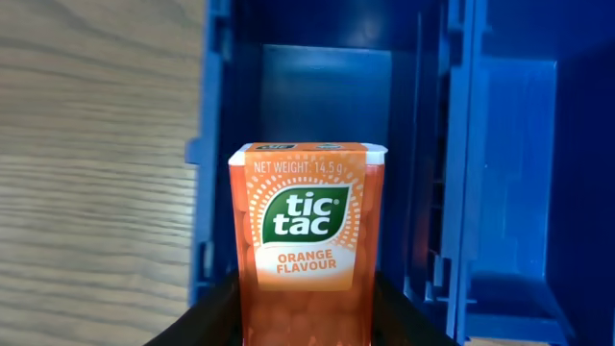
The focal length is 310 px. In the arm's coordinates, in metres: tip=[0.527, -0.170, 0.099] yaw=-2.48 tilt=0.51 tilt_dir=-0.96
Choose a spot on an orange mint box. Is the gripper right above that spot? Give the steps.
Orange mint box: at (307, 239)
Spot straight below the gripper: (302, 288)
Error right in the image ~ 0.001 m
Error up in the image ~ 0.019 m
Image right, in the arm's axes = (cos(yaw), sin(yaw)) = (cos(-2.48), sin(-2.48)) = (-0.789, -0.614)
Image up, in the arm's axes = (-sin(yaw), cos(yaw)) = (0.614, -0.789)
Move = error right * image right + error up * image up = 0.001 * (-0.789, -0.614) + 0.019 * (0.614, -0.789) = (0.011, -0.016) m
Target = tip + move = (0.527, -0.170) + (0.011, -0.016) = (0.538, -0.186) m
Distance to move = sqrt(0.011**2 + (-0.016)**2) = 0.019 m
Lined up (within 0.02 m)? 0.019 < 0.02, so yes
